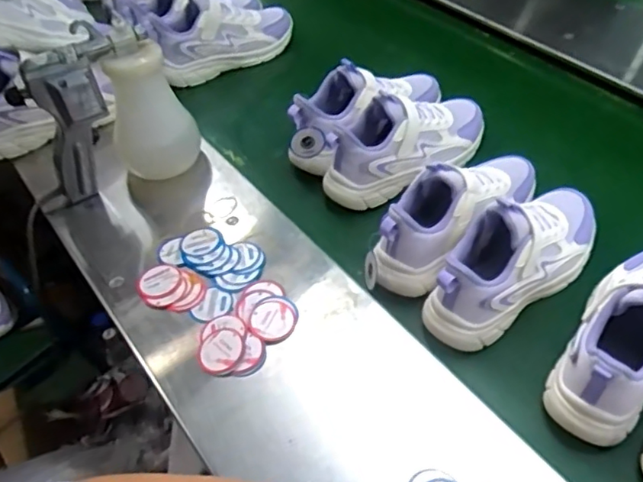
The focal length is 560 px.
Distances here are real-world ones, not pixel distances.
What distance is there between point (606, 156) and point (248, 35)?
23.91 inches

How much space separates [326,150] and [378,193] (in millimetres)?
95

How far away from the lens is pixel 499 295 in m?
0.55

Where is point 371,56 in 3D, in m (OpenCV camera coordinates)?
(0.093, -0.341, 1.044)

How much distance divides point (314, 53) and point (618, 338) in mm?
748

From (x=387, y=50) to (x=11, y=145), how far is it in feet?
2.11

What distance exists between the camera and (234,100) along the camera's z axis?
99.0 centimetres

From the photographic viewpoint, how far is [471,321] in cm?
56.3

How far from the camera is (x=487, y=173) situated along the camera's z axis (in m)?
0.66

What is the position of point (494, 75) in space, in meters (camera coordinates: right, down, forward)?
(0.300, -0.286, 0.961)

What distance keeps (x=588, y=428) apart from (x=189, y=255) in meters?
0.46

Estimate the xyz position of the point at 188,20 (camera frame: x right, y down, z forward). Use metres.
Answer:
(-0.216, -0.359, 0.939)

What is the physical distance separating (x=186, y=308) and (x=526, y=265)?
0.36m

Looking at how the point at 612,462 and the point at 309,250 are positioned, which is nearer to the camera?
the point at 612,462

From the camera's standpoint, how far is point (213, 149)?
82.6 centimetres

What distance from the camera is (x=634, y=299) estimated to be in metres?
0.48

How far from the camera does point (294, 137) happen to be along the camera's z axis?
747mm

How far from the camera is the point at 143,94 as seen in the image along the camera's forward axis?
0.69 meters

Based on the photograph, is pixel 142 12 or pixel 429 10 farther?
pixel 429 10

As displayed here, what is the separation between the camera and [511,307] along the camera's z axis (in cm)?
57.7

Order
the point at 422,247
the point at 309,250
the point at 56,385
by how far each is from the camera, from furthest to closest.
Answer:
the point at 56,385, the point at 309,250, the point at 422,247

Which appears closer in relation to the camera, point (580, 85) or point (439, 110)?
point (439, 110)

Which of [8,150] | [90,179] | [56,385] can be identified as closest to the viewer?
[90,179]
